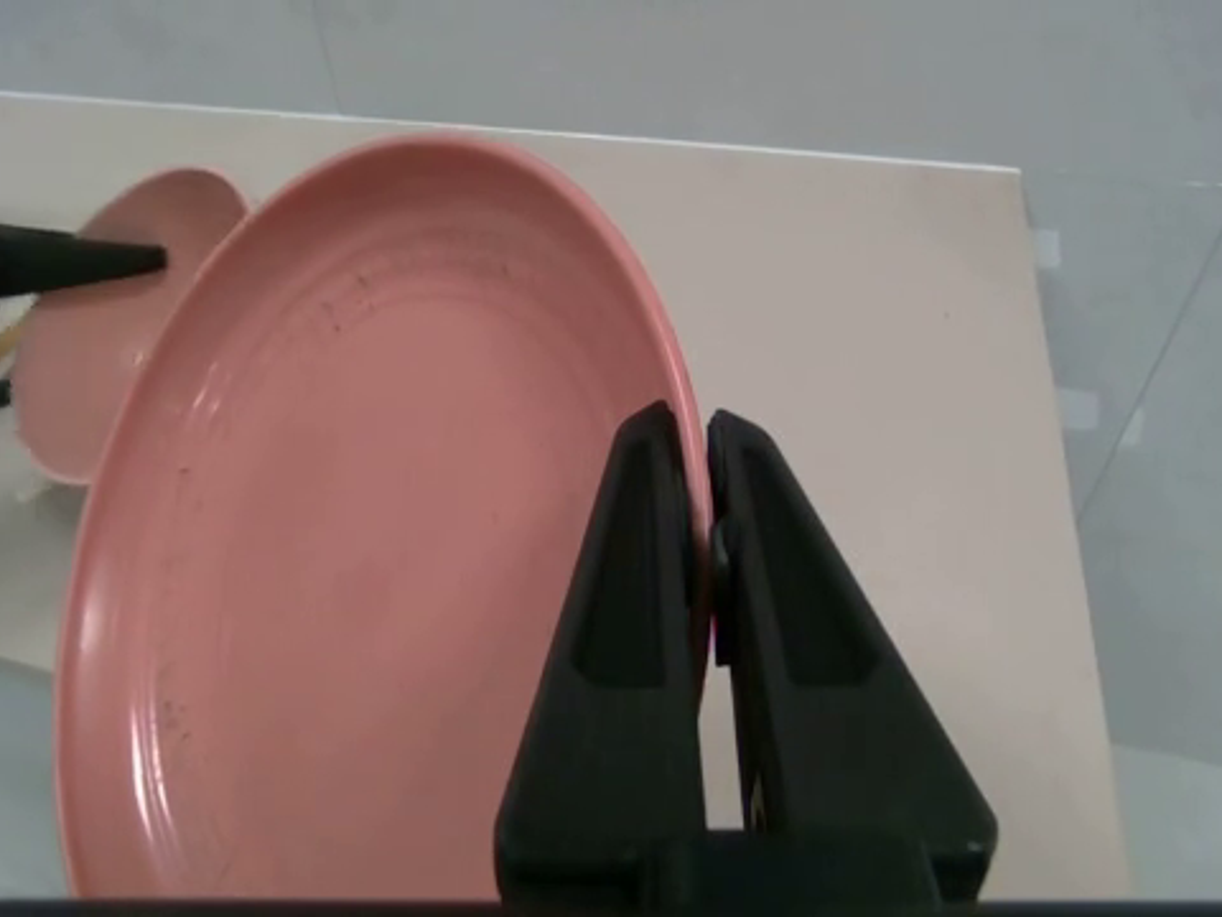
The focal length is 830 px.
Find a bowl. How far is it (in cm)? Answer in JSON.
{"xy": [108, 332], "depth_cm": 36.6}
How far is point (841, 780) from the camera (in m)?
0.069
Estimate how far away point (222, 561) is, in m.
0.180
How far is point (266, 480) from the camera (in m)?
0.180
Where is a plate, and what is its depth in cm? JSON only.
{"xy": [365, 564], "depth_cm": 16.6}
